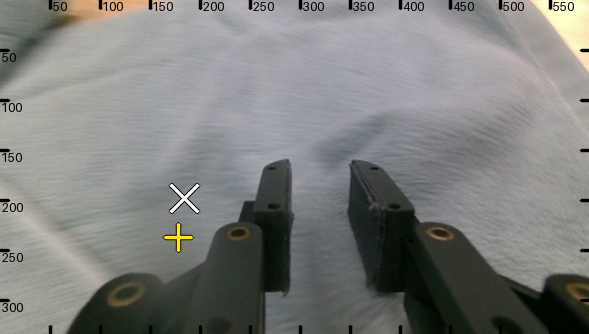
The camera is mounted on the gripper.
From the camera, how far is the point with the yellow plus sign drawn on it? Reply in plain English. Somewhere near 14.4 centimetres.
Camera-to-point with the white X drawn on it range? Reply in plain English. Estimated at 16.3 centimetres.
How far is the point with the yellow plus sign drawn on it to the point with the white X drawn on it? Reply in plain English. roughly 2.6 centimetres
